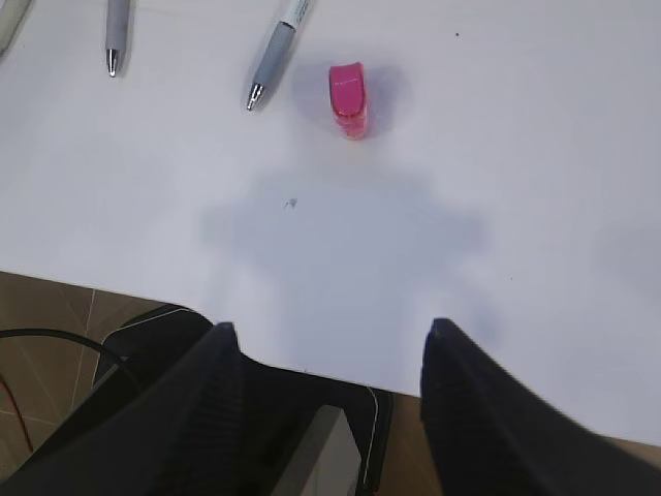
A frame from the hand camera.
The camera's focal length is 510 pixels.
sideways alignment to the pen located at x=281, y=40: Left by 2 cm
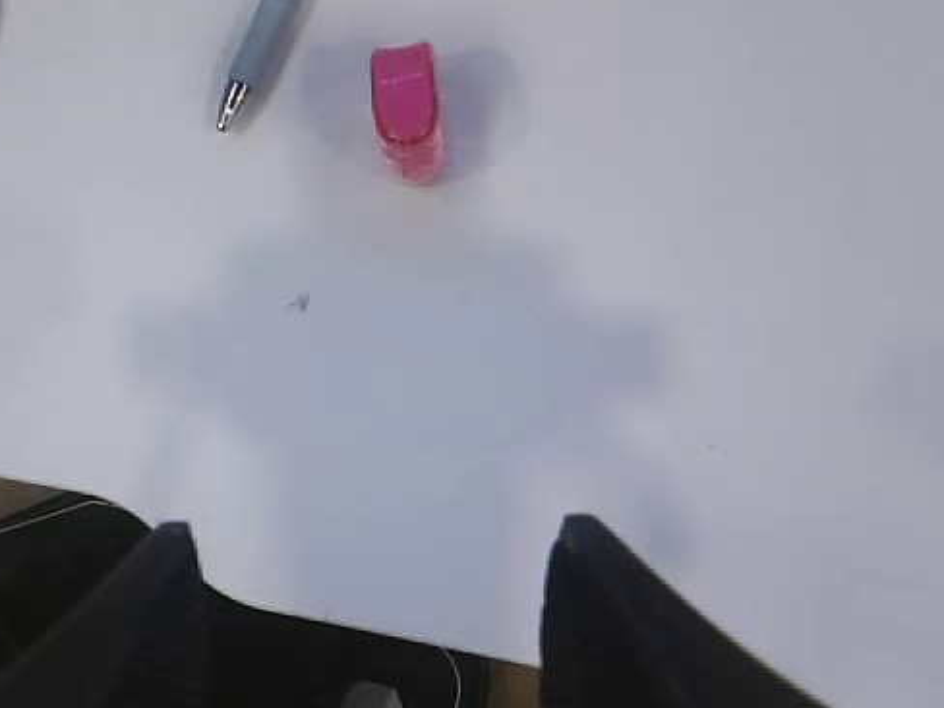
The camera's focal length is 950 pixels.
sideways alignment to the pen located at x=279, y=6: Left by 2 cm
